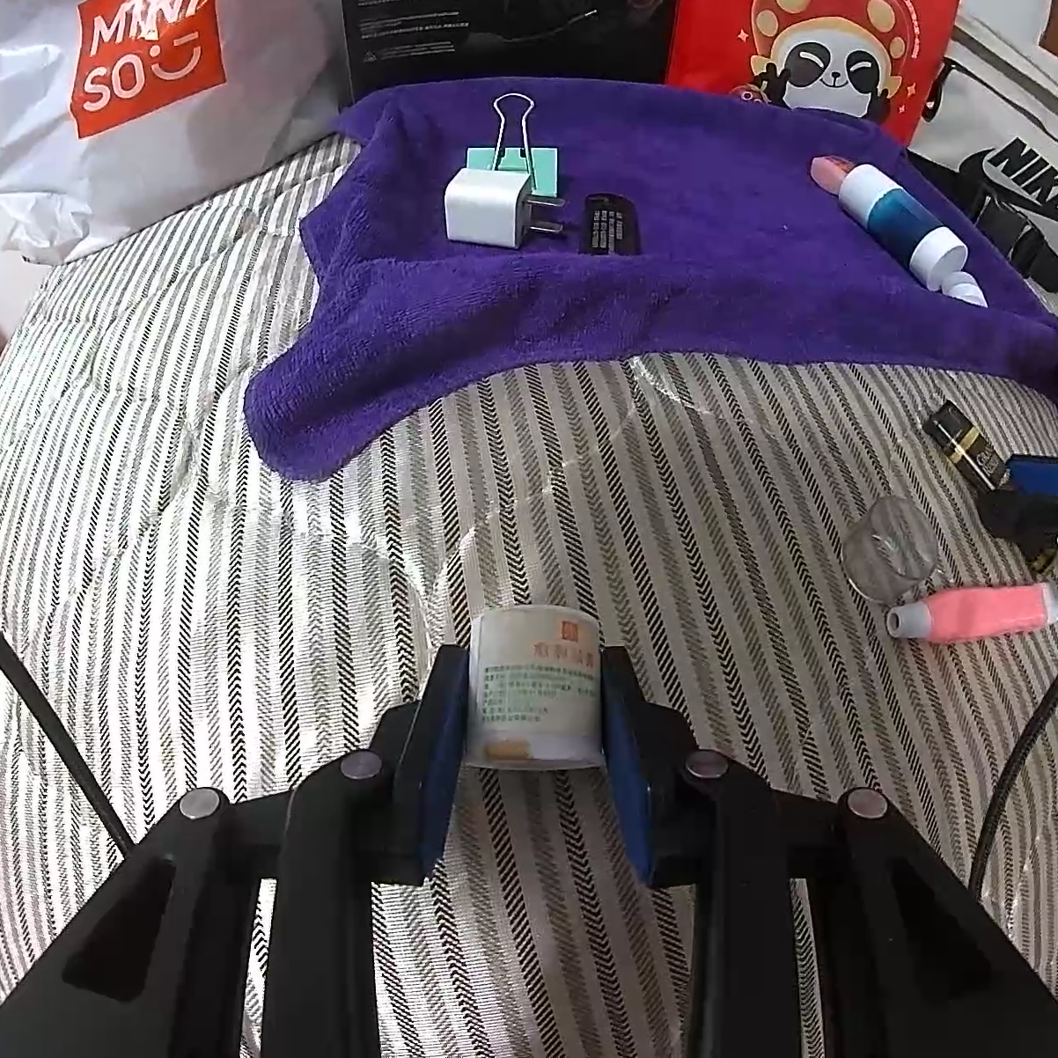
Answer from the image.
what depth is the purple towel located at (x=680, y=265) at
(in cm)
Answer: 14.4 centimetres
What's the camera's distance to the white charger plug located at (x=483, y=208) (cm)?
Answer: 17.5 centimetres
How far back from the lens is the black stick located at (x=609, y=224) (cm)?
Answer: 18.5 centimetres
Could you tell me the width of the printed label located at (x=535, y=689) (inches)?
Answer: 0.9 inches
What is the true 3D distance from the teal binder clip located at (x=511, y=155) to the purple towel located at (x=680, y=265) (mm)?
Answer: 119 millimetres
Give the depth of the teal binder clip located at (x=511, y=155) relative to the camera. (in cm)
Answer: 20.2 centimetres
